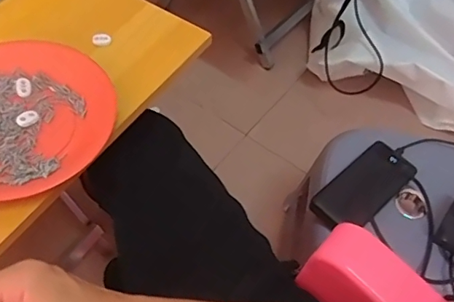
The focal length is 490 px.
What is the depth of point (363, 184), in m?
0.692
